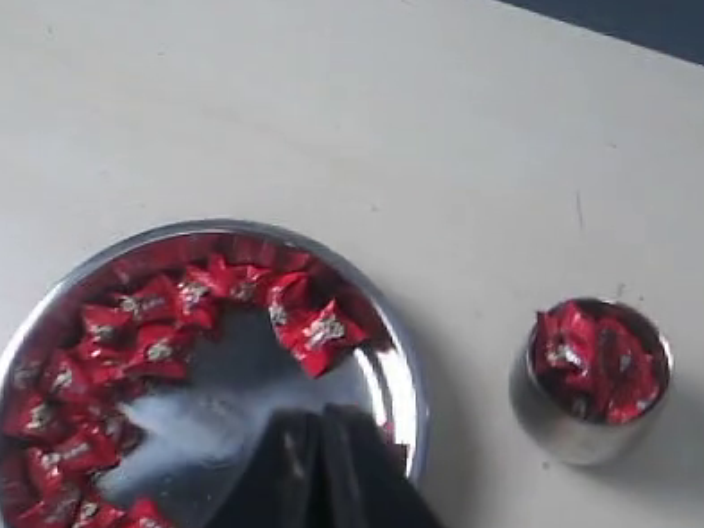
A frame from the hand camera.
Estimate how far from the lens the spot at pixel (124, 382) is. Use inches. 20 inches
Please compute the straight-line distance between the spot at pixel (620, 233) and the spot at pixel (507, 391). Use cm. 12 centimeters
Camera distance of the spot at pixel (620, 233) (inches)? 21 inches
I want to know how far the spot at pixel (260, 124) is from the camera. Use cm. 60 centimeters
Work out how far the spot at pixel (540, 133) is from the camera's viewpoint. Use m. 0.58 meters
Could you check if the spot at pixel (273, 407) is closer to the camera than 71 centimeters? Yep
